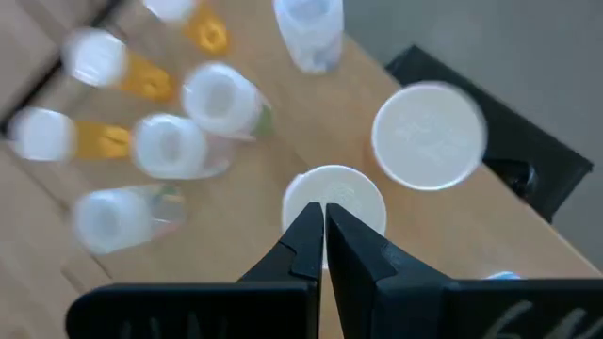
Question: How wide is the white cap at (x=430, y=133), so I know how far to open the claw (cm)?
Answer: 5

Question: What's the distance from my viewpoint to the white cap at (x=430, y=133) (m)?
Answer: 0.13

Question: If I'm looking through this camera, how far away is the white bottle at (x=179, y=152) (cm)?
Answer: 15

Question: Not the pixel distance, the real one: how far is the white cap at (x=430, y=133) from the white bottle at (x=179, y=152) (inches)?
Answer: 5

